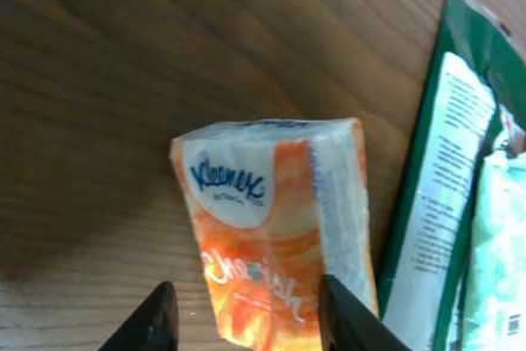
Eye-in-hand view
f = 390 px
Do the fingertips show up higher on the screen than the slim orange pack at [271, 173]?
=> No.
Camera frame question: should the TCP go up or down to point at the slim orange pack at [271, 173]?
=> Looks like up.
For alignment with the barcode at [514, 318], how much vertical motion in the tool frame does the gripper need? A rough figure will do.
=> Should be 10 centimeters down.
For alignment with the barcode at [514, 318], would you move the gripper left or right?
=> Looks like right.
